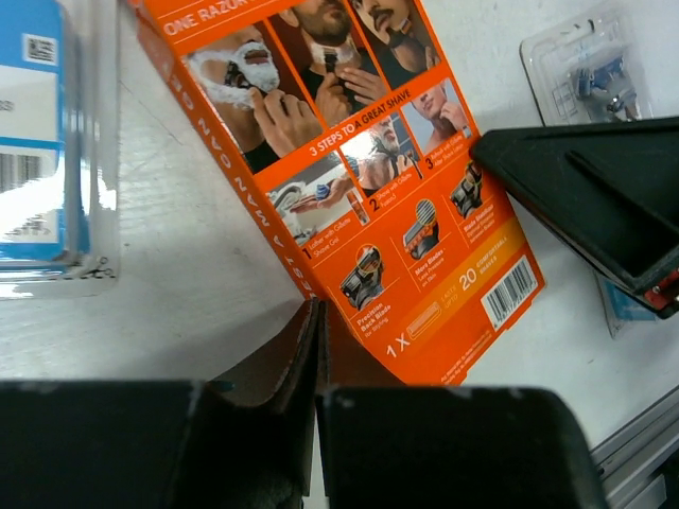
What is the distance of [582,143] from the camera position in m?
0.16

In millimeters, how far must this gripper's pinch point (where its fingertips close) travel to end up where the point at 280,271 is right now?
26

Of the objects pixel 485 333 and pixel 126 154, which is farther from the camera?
pixel 485 333

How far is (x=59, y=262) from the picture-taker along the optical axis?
0.392 feet

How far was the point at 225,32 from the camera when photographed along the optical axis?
129mm

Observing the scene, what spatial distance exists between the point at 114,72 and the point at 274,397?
126 millimetres

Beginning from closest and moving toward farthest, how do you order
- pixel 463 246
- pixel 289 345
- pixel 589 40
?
pixel 289 345
pixel 463 246
pixel 589 40

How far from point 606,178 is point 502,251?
0.05 m

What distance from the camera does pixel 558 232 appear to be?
0.18 metres

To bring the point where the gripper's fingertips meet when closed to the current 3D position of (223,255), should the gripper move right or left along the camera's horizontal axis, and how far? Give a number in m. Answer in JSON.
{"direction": "left", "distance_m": 0.037}

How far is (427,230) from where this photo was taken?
165 millimetres

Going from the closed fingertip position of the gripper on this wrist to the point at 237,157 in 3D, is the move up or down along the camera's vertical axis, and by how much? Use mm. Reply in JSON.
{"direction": "up", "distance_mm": 50}

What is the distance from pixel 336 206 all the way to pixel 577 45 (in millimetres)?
208

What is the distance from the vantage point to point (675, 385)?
0.31 m

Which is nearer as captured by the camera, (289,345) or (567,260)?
(289,345)

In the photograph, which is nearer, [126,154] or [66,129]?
[66,129]

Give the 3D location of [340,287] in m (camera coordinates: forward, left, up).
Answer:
(0.148, -0.001, -0.010)

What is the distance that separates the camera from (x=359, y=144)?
0.495 feet

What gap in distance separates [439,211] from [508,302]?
0.06 meters

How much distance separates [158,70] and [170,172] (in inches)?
1.36

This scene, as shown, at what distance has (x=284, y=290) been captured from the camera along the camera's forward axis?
165 millimetres

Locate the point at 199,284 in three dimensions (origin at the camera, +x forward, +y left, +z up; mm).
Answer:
(150, 49, -9)

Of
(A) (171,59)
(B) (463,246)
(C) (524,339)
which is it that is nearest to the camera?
(A) (171,59)

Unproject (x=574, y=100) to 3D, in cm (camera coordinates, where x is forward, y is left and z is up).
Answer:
(24.6, -14.1, 9.5)

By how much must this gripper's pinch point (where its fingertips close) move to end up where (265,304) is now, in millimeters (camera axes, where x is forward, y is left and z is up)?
(12, 23, -1)

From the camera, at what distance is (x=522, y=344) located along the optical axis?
9.08 inches
